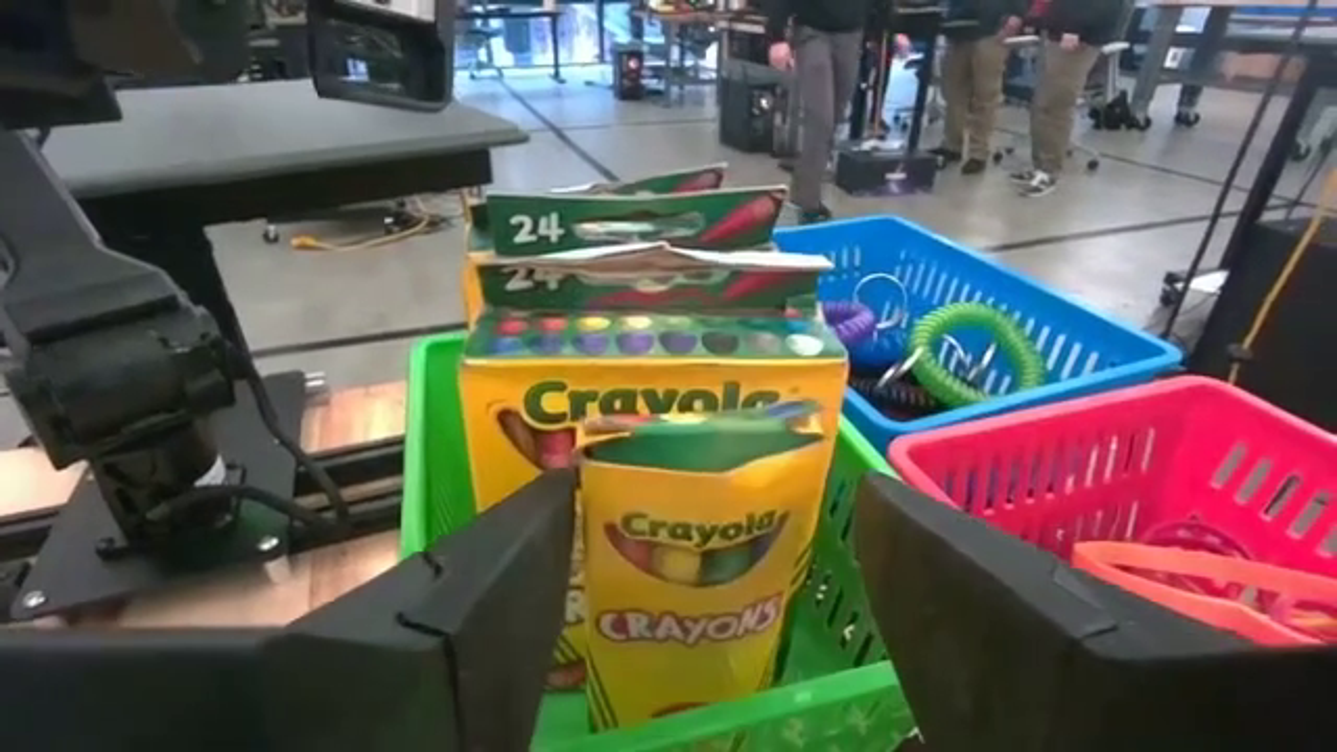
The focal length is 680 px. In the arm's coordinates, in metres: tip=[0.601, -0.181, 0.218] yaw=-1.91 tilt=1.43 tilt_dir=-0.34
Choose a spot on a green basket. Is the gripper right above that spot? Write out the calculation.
Green basket: at (832, 709)
Spot straight below the gripper: (728, 496)
Error right in the image ≈ 0.019 m
Error up in the image ≈ -0.011 m
Image right, in the arm's axes = (cos(yaw), sin(yaw)) = (cos(-1.91), sin(-1.91)) = (-0.333, -0.943)
Image up, in the arm's axes = (-sin(yaw), cos(yaw)) = (0.943, -0.333)
Move = error right × image right + error up × image up = 0.019 × (-0.333, -0.943) + (-0.011) × (0.943, -0.333) = (-0.017, -0.014) m
New position = tip + move = (0.601, -0.181) + (-0.017, -0.014) = (0.584, -0.195) m
Distance to move = √((-0.017)² + (-0.014)²) = 0.022 m
Lined up (within 0.02 m)? 0.022 ≥ 0.02, so no
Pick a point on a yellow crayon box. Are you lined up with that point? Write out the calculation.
Yellow crayon box: at (698, 483)
Spot straight below the gripper: (728, 496)
Error right in the image ≈ -0.005 m
Error up in the image ≈ -0.005 m
Image right, in the arm's axes = (cos(yaw), sin(yaw)) = (cos(-1.91), sin(-1.91)) = (-0.333, -0.943)
Image up, in the arm's axes = (-sin(yaw), cos(yaw)) = (0.943, -0.333)
Move = error right × image right + error up × image up = -0.005 × (-0.333, -0.943) + (-0.005) × (0.943, -0.333) = (-0.003, 0.006) m
New position = tip + move = (0.601, -0.181) + (-0.003, 0.006) = (0.598, -0.175) m
Distance to move = √((-0.003)² + 0.006²) = 0.007 m
Lined up (within 0.02 m)? 0.007 < 0.02, so yes
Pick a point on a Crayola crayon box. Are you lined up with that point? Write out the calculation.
Crayola crayon box: at (642, 326)
Spot straight below the gripper: (728, 496)
Error right in the image ≈ -0.014 m
Error up in the image ≈ 0.032 m
Image right, in the arm's axes = (cos(yaw), sin(yaw)) = (cos(-1.91), sin(-1.91)) = (-0.333, -0.943)
Image up, in the arm's axes = (-sin(yaw), cos(yaw)) = (0.943, -0.333)
Move = error right × image right + error up × image up = -0.014 × (-0.333, -0.943) + 0.032 × (0.943, -0.333) = (0.035, 0.003) m
New position = tip + move = (0.601, -0.181) + (0.035, 0.003) = (0.636, -0.178) m
Distance to move = √(0.035² + 0.003²) = 0.035 m
Lined up (within 0.02 m)? 0.035 ≥ 0.02, so no
